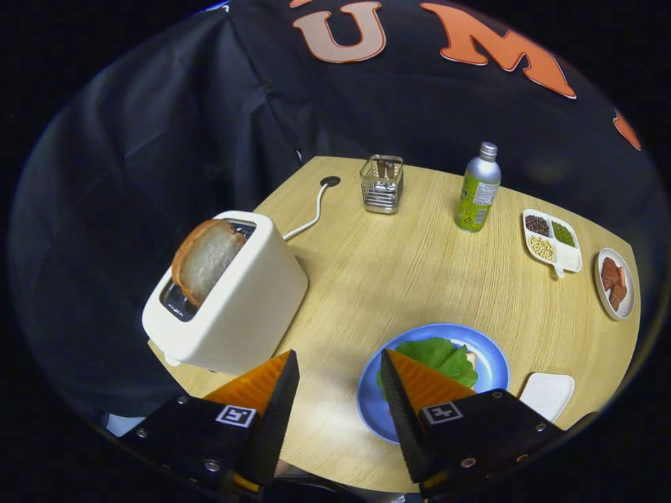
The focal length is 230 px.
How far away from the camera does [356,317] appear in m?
0.33

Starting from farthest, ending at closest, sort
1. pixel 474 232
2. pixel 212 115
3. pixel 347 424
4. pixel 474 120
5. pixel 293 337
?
pixel 212 115 → pixel 474 120 → pixel 474 232 → pixel 293 337 → pixel 347 424

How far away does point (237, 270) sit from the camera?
0.22 m

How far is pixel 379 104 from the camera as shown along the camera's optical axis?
0.57 meters

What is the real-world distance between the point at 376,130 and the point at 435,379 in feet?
2.67

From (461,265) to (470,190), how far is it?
0.491ft

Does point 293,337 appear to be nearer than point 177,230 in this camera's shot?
Yes

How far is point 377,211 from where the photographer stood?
18.33 inches

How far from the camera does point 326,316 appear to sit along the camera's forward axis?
34.3cm

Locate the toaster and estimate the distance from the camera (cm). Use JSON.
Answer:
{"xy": [234, 300], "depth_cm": 21.6}

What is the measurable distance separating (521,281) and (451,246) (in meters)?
0.15

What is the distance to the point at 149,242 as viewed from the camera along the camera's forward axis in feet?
1.90

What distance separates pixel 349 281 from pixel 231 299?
210 mm

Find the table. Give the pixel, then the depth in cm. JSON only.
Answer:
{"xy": [374, 272], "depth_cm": 38.0}

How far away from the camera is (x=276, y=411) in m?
0.07

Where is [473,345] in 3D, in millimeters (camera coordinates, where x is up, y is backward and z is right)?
(-142, -240, 184)

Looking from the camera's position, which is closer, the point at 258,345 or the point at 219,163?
the point at 258,345

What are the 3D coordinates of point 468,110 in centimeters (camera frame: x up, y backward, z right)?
(43.4, -41.3, 34.7)

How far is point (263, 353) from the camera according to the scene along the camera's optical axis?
0.908 ft

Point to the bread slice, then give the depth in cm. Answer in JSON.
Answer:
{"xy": [206, 260], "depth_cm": 20.6}

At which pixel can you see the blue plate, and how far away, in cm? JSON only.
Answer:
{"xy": [493, 363], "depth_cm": 21.1}
